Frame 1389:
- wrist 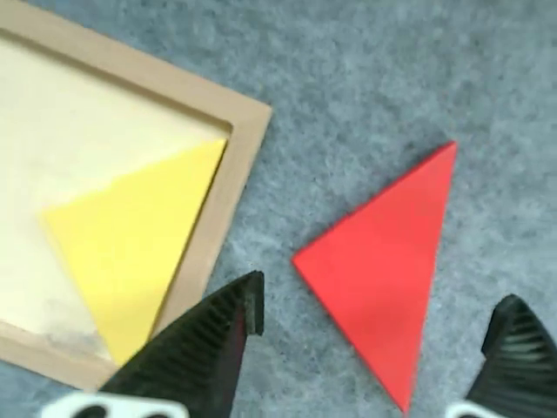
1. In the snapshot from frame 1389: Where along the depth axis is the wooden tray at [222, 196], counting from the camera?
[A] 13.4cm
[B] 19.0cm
[A] 13.4cm
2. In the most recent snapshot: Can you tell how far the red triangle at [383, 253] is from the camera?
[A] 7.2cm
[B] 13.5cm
[B] 13.5cm
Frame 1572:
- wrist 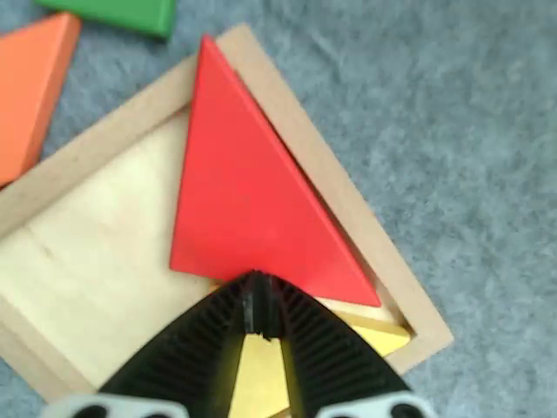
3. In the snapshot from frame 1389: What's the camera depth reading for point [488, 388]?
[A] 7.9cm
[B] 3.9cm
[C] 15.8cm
[A] 7.9cm
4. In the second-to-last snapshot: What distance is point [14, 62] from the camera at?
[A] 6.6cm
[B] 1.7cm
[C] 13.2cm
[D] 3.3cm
[C] 13.2cm
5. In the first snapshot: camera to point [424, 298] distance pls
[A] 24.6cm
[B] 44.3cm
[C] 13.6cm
[C] 13.6cm
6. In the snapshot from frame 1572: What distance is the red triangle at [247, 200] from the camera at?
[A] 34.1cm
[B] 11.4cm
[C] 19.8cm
[B] 11.4cm
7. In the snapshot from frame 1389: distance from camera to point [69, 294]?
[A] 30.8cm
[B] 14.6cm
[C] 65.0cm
[B] 14.6cm
